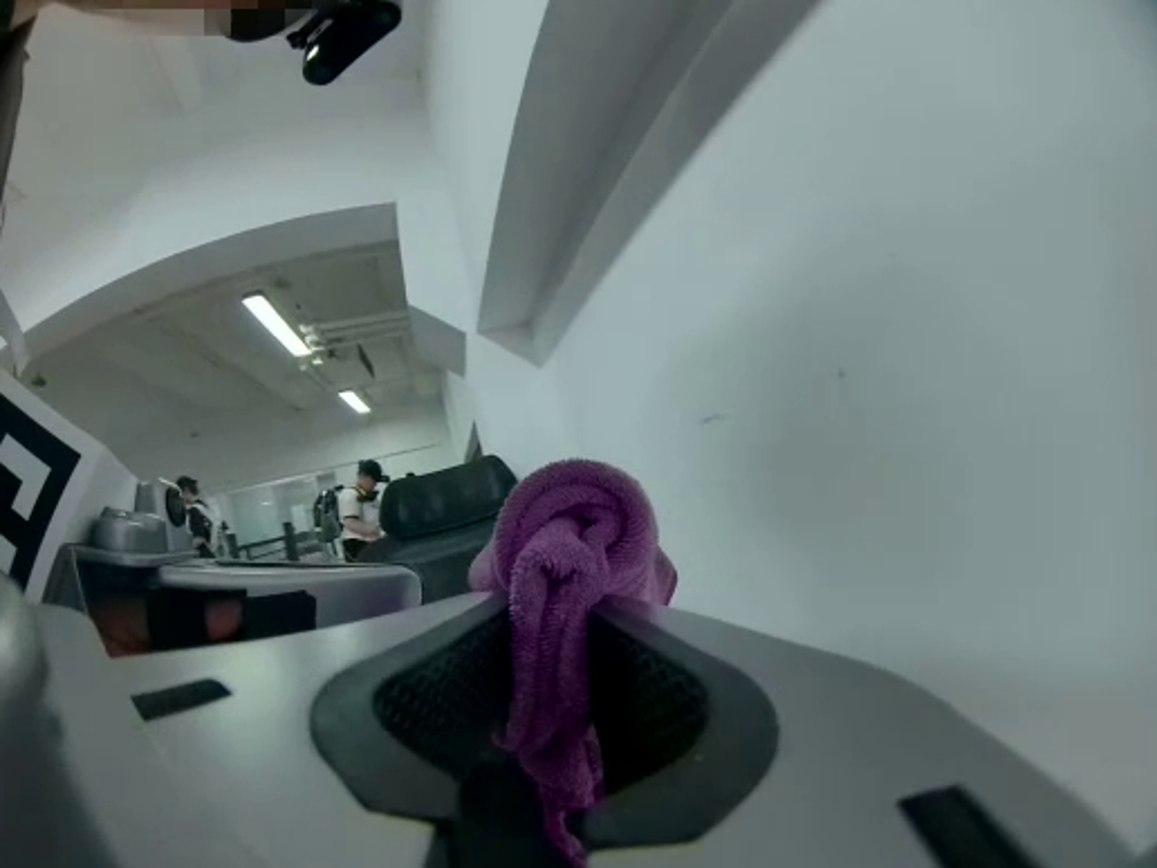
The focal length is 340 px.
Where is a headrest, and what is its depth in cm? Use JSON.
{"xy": [422, 505], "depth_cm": 84.4}
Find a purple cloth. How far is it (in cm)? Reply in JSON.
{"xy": [572, 541], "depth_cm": 9.5}
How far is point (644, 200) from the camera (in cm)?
42.4
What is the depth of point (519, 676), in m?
0.09
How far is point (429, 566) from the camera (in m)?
0.79
